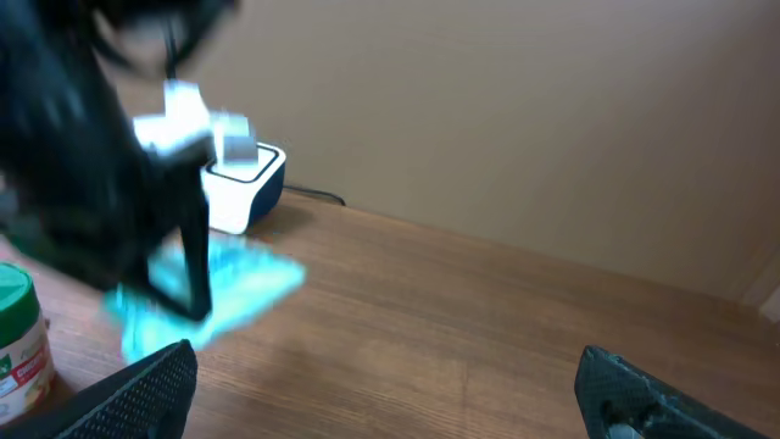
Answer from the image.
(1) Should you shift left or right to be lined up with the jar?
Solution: Left, I think.
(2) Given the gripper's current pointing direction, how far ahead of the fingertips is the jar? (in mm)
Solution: 111mm forward.
